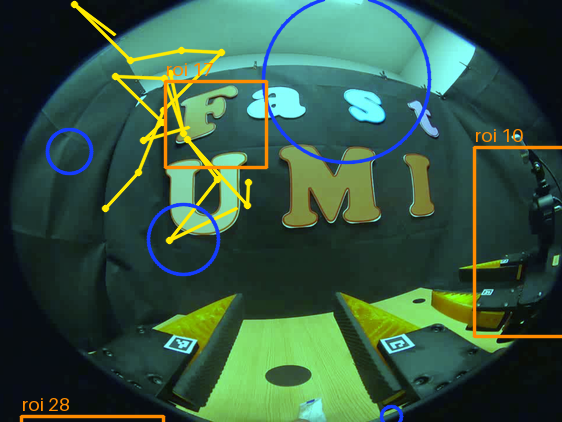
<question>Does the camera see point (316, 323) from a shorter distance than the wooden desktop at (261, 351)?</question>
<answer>no</answer>
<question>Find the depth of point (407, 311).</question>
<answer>39.0 cm</answer>
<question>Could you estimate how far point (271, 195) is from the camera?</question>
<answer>58.1 cm</answer>
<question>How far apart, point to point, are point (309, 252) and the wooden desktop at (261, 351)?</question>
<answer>37.0 cm</answer>
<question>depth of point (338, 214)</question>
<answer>58.4 cm</answer>
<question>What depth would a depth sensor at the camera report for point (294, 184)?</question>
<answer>58.2 cm</answer>
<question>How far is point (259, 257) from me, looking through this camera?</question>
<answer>57.3 cm</answer>
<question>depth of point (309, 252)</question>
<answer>57.9 cm</answer>
